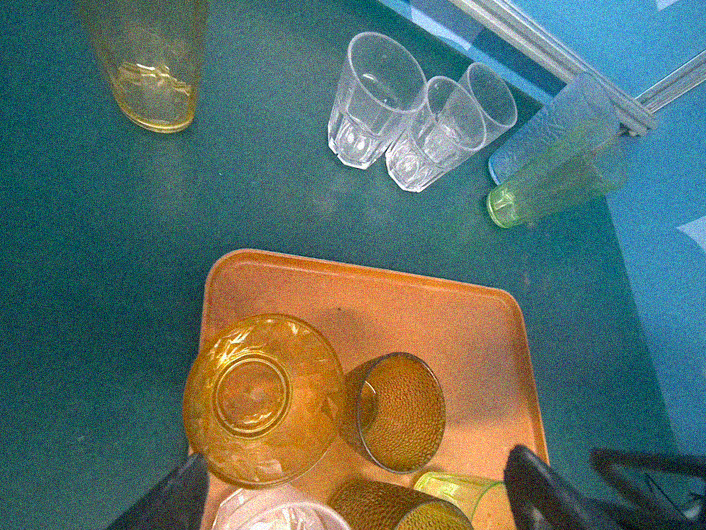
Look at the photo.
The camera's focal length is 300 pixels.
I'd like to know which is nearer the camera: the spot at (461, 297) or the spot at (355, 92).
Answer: spot at (355, 92)
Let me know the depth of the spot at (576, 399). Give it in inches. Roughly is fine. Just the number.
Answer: 16
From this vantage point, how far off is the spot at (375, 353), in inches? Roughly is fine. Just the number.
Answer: 11
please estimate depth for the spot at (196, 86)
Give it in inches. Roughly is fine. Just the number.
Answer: 10
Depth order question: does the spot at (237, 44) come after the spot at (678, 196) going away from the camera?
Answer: no
